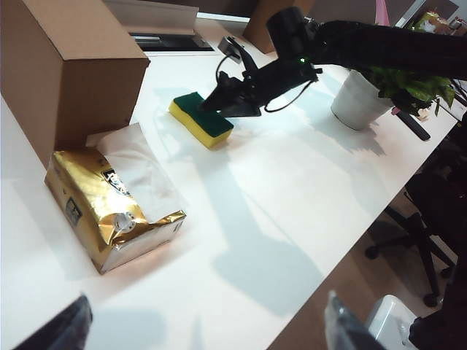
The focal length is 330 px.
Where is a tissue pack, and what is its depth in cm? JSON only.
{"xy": [107, 220], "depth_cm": 34.4}
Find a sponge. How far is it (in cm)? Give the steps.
Position in the image: (208, 127)
Opposite edges: (177, 97), (223, 139)
Size in the image = √((223 - 177)² + (139 - 97)²) = 62 px
Physical size ≈ 11.1 cm
Distance = focal length × physical size / size in the image = 330 × 11.1 / 62 = 59.1 cm
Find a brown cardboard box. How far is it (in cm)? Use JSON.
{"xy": [74, 67], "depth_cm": 30.9}
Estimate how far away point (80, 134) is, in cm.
38.3
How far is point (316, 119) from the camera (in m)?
0.881
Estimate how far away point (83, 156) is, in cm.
37.8
